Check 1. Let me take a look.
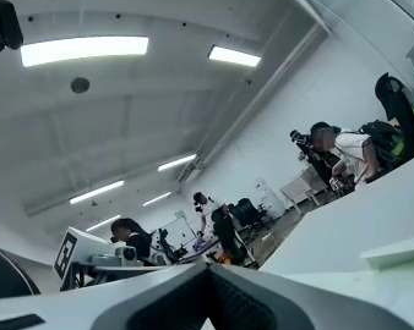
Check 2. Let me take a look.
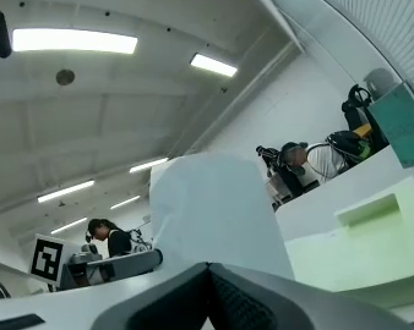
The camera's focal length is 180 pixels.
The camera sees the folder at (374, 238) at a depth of 32 cm.
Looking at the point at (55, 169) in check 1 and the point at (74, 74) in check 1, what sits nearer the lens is the point at (74, 74) in check 1.
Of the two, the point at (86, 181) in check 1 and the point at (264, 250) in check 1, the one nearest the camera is the point at (264, 250) in check 1.
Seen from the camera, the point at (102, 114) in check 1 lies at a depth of 341 cm.
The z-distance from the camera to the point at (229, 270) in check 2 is 9 cm.
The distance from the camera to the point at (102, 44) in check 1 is 162 cm.
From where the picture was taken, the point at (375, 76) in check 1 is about 268 cm away.
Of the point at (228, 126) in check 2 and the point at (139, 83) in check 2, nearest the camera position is the point at (139, 83) in check 2.
